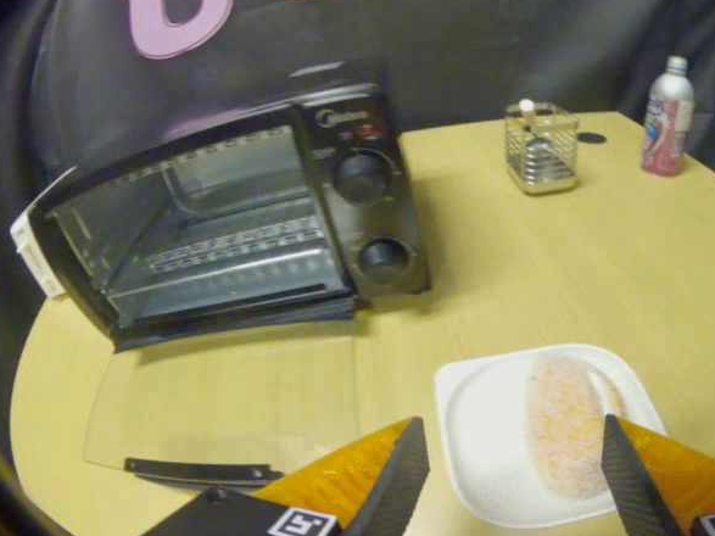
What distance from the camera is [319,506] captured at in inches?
3.46

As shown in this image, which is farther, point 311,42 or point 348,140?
point 311,42

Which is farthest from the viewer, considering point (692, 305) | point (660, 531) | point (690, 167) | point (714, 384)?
point (690, 167)

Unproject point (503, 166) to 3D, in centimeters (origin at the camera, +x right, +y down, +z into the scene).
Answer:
(19.6, -16.7, 51.7)

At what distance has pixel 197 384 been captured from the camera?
32.9cm

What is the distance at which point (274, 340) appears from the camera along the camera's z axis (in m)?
0.35

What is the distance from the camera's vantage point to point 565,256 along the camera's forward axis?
1.094 feet

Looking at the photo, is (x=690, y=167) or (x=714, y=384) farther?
(x=690, y=167)

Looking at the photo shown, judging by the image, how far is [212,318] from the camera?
1.124 feet

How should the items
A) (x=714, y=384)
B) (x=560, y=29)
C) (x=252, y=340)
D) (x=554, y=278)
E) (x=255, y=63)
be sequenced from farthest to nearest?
(x=255, y=63) > (x=560, y=29) > (x=252, y=340) > (x=554, y=278) > (x=714, y=384)

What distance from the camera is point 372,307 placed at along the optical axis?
0.35 meters

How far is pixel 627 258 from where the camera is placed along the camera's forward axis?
305 millimetres

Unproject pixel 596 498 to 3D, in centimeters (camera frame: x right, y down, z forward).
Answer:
(11.1, 14.7, 15.2)

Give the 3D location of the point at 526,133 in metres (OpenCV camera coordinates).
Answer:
(0.177, -0.176, 0.394)

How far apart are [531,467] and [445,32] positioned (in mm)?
713

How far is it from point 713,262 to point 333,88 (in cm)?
37.0

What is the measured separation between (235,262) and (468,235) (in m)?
0.24

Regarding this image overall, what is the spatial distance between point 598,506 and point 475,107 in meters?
0.72

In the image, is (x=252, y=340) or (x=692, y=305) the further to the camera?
(x=252, y=340)

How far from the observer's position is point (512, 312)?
0.30 meters

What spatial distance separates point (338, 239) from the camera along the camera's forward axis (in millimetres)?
283

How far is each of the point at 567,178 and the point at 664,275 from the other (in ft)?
0.66

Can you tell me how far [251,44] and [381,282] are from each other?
2.045 ft
